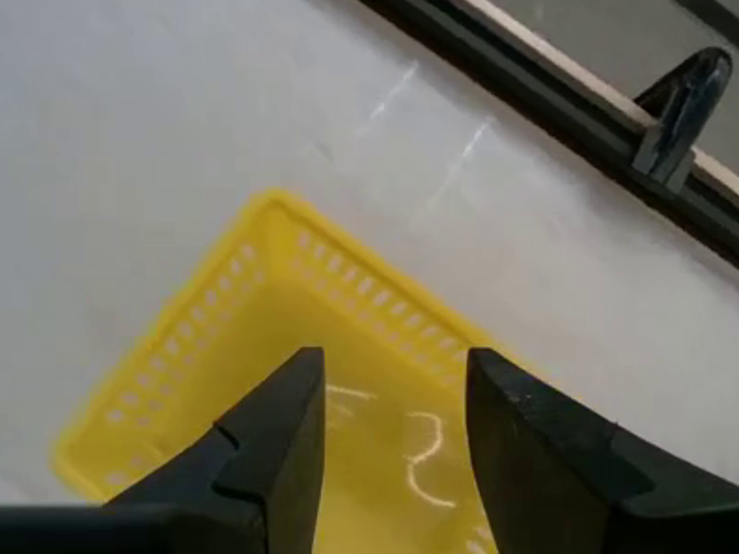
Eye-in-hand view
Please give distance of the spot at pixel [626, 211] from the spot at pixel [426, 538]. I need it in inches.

About 7 in, straight-line.

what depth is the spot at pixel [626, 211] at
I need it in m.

0.29 m, roughly.

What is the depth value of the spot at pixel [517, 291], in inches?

Its depth is about 11 in.

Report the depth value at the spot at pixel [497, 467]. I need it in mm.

I'd say 91 mm.

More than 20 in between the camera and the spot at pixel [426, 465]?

Nope

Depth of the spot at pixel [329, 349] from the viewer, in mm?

Somewhere near 251 mm.

